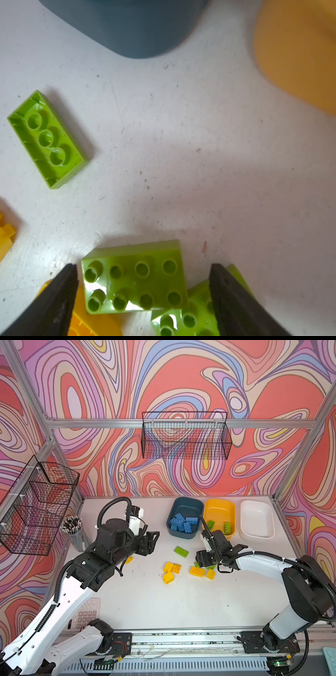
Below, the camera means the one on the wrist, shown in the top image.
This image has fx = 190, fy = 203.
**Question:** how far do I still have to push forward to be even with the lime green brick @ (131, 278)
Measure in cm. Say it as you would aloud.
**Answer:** One centimetre.

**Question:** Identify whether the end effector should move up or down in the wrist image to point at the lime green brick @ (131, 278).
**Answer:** Down.

